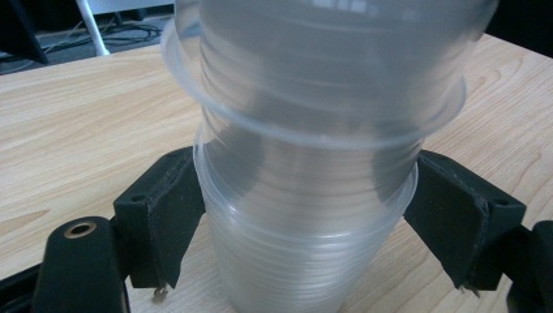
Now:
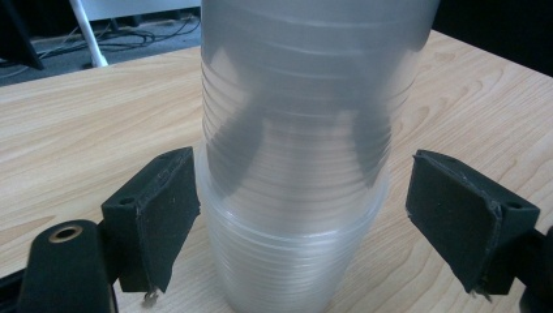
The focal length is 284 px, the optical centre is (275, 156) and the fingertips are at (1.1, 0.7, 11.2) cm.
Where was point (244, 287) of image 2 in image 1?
[250, 289]
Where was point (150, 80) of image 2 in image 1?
[152, 69]
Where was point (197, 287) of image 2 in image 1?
[199, 287]
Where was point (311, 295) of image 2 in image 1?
[323, 300]
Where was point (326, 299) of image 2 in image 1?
[339, 302]
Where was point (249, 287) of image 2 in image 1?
[256, 291]
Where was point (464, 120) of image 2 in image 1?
[483, 111]
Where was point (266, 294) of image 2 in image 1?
[274, 297]
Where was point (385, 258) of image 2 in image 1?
[402, 258]
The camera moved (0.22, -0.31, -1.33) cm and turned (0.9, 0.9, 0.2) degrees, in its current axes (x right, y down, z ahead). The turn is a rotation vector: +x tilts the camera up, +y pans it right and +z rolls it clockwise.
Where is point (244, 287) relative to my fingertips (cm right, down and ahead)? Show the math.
Match in image 1: (250, 289)
Lens distortion: small
With the camera's turn undone = (250, 289) rotated by (-0.9, -0.9, -0.2) degrees = (246, 295)
Disparity in y = 295 - 287 = 8 px, too small to triangulate
Estimated depth ≈ 12.1 cm
Right of the camera = (x - centre x) × depth / focal length = (244 - 275) × 12.1 / 284 = -1.3 cm
Down from the camera = (y - centre y) × depth / focal length = (287 - 156) × 12.1 / 284 = 5.6 cm
Offset = (right, down, depth) - fingertips = (-1.3, 5.6, 12.1) - (1.1, 0.7, 11.2) = (-2.4, 4.9, 0.9) cm
Is that point where the fingertips would close? no
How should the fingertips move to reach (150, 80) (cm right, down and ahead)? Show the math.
Match in image 1: (152, 69)
Lens distortion: small
With the camera's turn undone = (152, 69) rotated by (-0.9, -0.9, -0.2) degrees = (147, 74)
Disparity in y = 74 - 80 = -6 px, too small to triangulate
Estimated depth ≈ 31.0 cm
Right of the camera = (x - centre x) × depth / focal length = (150 - 275) × 31.0 / 284 = -13.6 cm
Down from the camera = (y - centre y) × depth / focal length = (80 - 156) × 31.0 / 284 = -8.3 cm
Offset = (right, down, depth) - fingertips = (-13.6, -8.3, 31.0) - (1.1, 0.7, 11.2) = (-14.7, -9.0, 19.8) cm
Is that point where the fingertips would close? no
